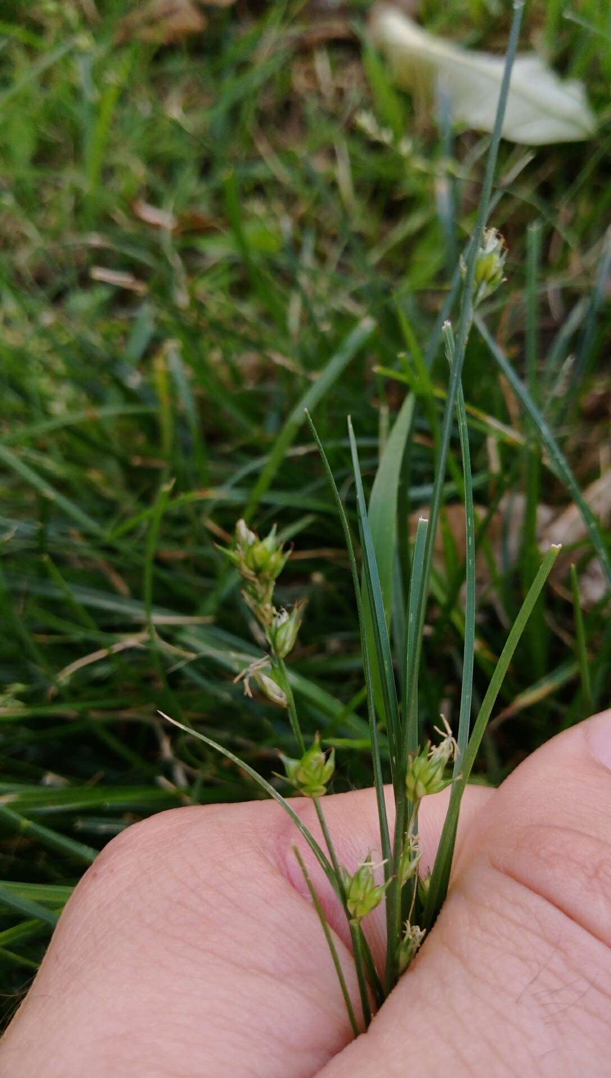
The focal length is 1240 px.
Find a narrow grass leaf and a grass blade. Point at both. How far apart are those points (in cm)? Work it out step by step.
Narrow grass leaf: pixel (365, 649), depth: about 9.6 cm
Grass blade: pixel (470, 571), depth: about 9.9 cm
Gap across the image: about 1.0 cm
Depth gap = 9.9 - 9.6 = 0.3 cm
Distance = sqrt(gap across the image^2 + depth gap^2) = sqrt(1.0^2 + 0.3^2) = 1.0 cm
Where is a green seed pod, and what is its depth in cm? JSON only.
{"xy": [430, 767], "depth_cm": 8.9}
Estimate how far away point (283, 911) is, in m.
0.108
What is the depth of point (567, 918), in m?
0.102
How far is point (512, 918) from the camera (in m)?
0.102
